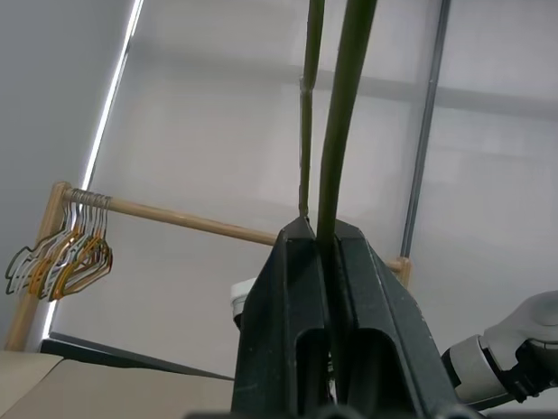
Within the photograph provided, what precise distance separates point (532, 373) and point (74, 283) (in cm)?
72.3

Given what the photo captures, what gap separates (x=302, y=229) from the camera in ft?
0.267

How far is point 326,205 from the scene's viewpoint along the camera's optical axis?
75mm

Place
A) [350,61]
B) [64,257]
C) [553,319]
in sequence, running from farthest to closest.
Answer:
[64,257] > [553,319] > [350,61]

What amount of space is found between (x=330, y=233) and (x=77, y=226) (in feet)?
2.569

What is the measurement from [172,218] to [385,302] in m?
0.764

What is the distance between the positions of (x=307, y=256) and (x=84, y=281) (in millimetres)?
790

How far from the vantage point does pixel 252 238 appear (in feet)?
2.611

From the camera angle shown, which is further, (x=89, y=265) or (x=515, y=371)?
(x=89, y=265)

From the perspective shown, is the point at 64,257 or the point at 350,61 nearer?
the point at 350,61

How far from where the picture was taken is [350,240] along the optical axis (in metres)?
0.077

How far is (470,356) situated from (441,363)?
336 mm

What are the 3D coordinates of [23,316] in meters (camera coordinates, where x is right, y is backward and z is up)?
(-0.492, -0.682, -0.207)

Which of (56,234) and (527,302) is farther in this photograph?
(56,234)

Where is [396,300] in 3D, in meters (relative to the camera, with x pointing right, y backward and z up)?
(0.022, -0.066, -0.017)

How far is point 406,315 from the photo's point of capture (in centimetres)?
6.5

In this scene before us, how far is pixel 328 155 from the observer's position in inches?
2.75

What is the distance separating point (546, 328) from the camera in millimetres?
298

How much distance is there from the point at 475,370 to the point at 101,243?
0.756 meters

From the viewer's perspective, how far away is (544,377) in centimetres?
29.4

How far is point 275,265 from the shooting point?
0.239ft

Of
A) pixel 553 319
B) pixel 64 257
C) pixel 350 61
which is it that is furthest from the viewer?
pixel 64 257

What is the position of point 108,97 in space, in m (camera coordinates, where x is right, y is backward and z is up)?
(-0.666, -1.392, 0.441)
